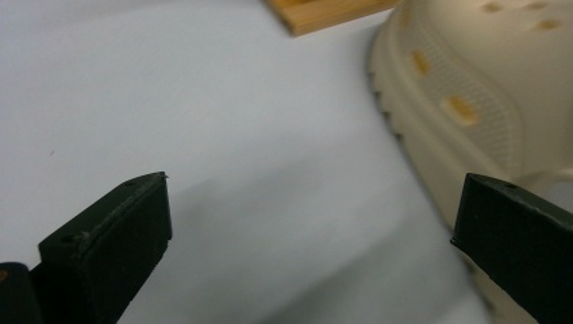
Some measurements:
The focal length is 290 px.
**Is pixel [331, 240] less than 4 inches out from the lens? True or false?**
false

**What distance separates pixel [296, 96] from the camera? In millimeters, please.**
approximately 182 millimeters

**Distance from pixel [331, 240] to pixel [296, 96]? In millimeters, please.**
approximately 90 millimeters

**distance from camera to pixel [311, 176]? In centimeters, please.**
approximately 15.7 centimeters

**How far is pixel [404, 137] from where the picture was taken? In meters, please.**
approximately 0.163 meters

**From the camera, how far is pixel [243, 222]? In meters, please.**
approximately 0.143 meters

